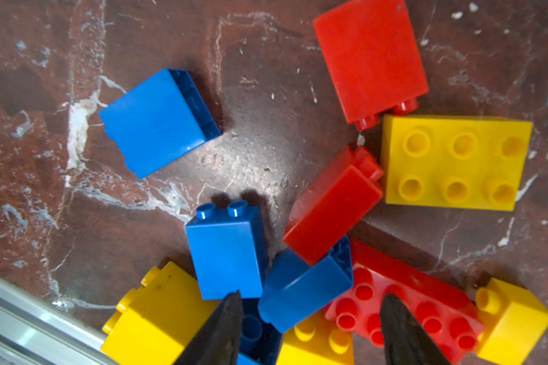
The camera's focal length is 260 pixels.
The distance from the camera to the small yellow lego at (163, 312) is 12 centimetres.
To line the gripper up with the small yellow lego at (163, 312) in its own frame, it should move 7 centimetres left and 3 centimetres down.
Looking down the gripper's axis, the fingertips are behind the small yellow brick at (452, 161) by 2 centimetres.
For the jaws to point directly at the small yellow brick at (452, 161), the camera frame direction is up.
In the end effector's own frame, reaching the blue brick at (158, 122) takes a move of 6 centimetres left, 5 centimetres up and 4 centimetres forward.
